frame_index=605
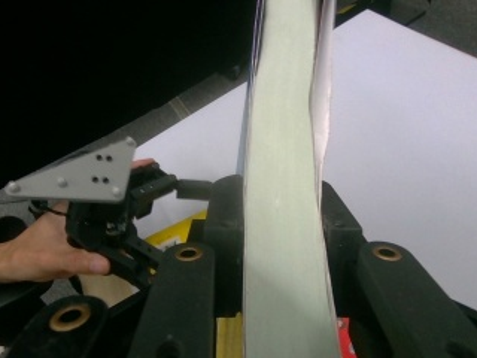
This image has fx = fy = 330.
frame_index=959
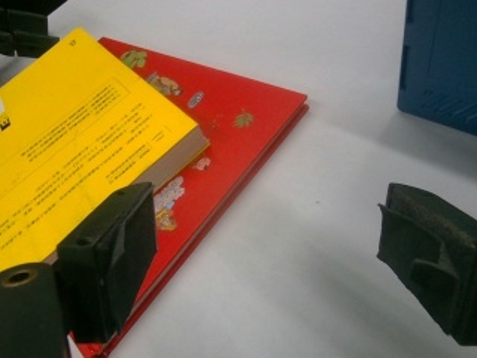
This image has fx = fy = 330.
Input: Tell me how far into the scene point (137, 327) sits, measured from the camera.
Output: From where the picture was taken, point (137, 327) is about 15.4 cm away.
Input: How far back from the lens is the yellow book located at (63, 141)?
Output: Relative to the camera, the yellow book located at (63, 141) sits at a depth of 21.2 cm.
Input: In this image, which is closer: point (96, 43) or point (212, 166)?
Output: Comparing how far point (96, 43) and point (212, 166) are from the camera, the nearer is point (212, 166).
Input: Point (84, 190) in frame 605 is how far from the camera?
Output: Looking through the camera, point (84, 190) in frame 605 is about 22.0 cm away.
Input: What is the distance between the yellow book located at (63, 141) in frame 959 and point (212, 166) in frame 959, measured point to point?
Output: A straight line from the yellow book located at (63, 141) in frame 959 to point (212, 166) in frame 959 would be 10.6 cm long.
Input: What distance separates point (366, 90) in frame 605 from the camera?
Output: Judging by eye, point (366, 90) in frame 605 is 42.6 cm from the camera.
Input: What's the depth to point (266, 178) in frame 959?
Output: From the lens, point (266, 178) in frame 959 is about 17.8 cm away.
